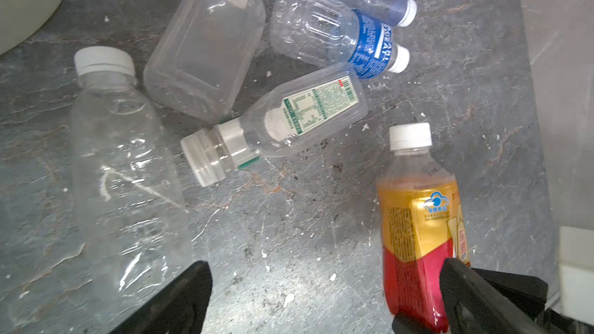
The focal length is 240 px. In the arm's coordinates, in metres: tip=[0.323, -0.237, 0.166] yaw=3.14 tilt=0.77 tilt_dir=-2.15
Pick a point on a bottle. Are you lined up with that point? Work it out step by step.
Bottle: pixel (420, 225)
Spot straight below the gripper: (250, 222)
Offset right in the picture ≈ 0.085 m
Offset up in the picture ≈ 0.008 m
Picture right, in the arm's axes = (cos(yaw), sin(yaw)) = (cos(3.14), sin(3.14)) = (-1.000, 0.002)
Picture up, in the arm's axes = (-sin(yaw), cos(yaw)) = (-0.002, -1.000)
Move = offset right × picture right + offset up × picture up = 0.085 × (-1.000, 0.002) + 0.008 × (-0.002, -1.000) = (-0.085, -0.008) m
Target = tip + move = (0.323, -0.237) + (-0.085, -0.008) = (0.238, -0.245) m
Length of the move = √((-0.085)² + (-0.008)²) = 0.085 m
Lined up (within 0.02 m)? 0.085 ≥ 0.02, so no
